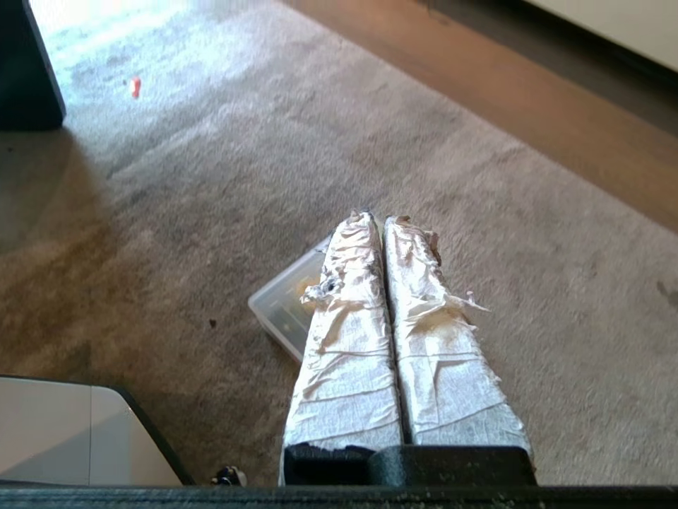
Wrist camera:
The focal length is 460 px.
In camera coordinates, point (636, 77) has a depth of 118.6 cm.
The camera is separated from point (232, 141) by 96.0 cm.
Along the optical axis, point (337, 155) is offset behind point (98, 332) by 23.7 cm.
